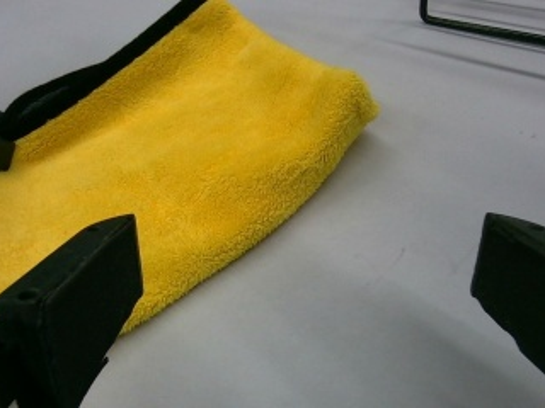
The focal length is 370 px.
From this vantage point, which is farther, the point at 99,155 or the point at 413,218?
the point at 99,155

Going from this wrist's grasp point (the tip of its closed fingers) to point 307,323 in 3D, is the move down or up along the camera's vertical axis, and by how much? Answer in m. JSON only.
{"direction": "down", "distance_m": 0.037}

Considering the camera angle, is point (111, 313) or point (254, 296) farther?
point (254, 296)

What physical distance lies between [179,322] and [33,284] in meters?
0.089

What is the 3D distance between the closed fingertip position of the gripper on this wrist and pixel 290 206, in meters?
0.049

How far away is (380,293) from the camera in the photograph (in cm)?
13.4

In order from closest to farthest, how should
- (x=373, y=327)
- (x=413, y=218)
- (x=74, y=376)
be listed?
1. (x=74, y=376)
2. (x=373, y=327)
3. (x=413, y=218)

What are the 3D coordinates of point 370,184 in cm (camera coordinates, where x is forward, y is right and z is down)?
(16.3, 4.3, -0.9)

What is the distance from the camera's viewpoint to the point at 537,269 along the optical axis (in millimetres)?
72

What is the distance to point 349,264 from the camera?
0.470ft

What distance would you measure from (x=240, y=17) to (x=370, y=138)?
111 millimetres

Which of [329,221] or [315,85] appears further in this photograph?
[315,85]

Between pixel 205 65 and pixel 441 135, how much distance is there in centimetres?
13.6

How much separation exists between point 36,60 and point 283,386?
350 mm

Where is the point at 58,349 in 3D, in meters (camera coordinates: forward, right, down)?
(0.061, -0.036, 0.024)

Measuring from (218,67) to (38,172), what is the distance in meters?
0.116

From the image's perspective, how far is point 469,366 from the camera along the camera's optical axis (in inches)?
4.49

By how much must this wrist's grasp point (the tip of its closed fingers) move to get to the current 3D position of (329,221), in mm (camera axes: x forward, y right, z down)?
(44, 15, 1)

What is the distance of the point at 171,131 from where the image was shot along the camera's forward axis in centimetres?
19.5

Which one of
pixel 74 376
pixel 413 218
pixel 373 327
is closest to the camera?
pixel 74 376

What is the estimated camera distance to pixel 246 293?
0.146 meters

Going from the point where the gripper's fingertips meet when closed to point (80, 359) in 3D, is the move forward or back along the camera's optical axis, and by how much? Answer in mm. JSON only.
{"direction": "back", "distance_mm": 45}

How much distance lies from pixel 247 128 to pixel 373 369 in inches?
4.75

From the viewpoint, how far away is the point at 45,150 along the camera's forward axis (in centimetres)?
20.4

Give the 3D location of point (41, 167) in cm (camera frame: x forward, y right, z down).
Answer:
(20.1, -12.6, -2.0)

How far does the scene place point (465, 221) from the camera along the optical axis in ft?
0.467

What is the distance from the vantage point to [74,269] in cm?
6.7
